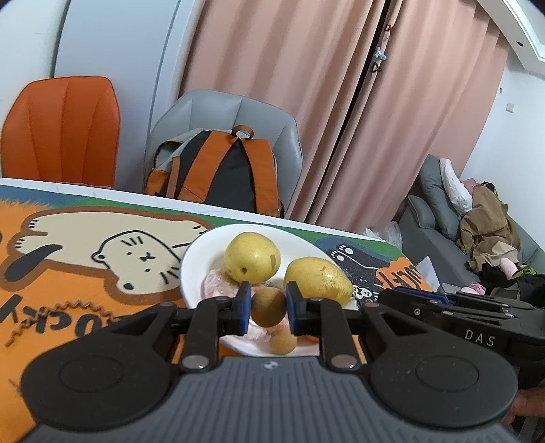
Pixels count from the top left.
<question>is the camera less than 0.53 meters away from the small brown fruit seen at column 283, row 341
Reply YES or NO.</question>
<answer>YES</answer>
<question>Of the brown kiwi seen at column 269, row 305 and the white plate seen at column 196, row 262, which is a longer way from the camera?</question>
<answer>The white plate</answer>
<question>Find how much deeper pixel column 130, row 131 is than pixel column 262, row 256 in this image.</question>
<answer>~0.554 meters</answer>
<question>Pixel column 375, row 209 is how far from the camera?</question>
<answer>~1.912 meters</answer>
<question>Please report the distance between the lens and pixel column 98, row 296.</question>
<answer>~0.222 meters</answer>
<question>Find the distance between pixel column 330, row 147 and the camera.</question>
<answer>~1.509 meters</answer>
